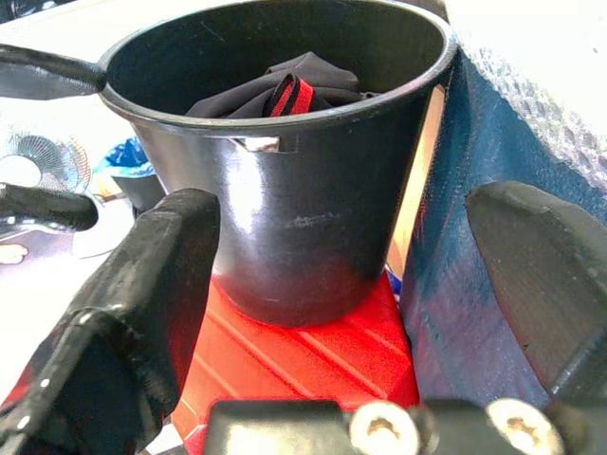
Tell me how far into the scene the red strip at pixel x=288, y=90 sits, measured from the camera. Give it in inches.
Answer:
11 in
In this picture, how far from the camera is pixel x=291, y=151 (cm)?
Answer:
24 cm
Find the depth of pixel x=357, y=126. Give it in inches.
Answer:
9 in
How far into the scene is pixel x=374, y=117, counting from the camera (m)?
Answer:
0.23 m
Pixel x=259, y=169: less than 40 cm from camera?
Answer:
yes
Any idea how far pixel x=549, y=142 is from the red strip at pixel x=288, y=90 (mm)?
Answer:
181 mm
